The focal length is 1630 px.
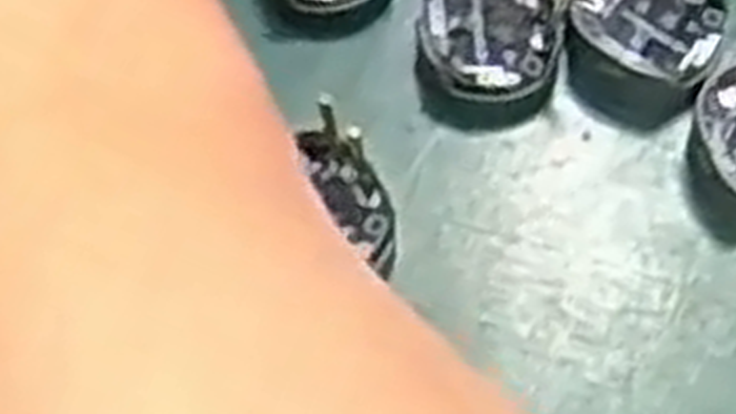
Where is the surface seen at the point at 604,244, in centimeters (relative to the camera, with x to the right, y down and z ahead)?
(4.0, 0.6, 27.4)

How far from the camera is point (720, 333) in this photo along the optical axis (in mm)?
266

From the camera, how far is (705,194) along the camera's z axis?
27.4cm

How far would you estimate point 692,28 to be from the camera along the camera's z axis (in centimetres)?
27.7

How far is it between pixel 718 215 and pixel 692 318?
19 mm

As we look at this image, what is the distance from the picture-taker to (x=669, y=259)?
0.891ft

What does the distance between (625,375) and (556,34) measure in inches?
2.35

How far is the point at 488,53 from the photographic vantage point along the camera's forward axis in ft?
0.91

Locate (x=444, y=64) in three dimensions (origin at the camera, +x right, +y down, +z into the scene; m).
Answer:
(0.013, -0.024, 0.275)

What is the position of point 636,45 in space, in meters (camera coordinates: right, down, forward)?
(0.046, -0.028, 0.278)

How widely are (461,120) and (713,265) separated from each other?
0.164 feet

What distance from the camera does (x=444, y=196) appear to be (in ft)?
0.91

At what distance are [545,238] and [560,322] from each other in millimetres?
15

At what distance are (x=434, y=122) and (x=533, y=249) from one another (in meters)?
0.03

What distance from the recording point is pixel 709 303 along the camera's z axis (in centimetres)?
26.8

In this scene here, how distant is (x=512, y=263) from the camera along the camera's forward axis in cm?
27.3

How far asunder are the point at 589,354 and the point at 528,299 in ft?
0.04

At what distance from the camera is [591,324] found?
26.8 centimetres
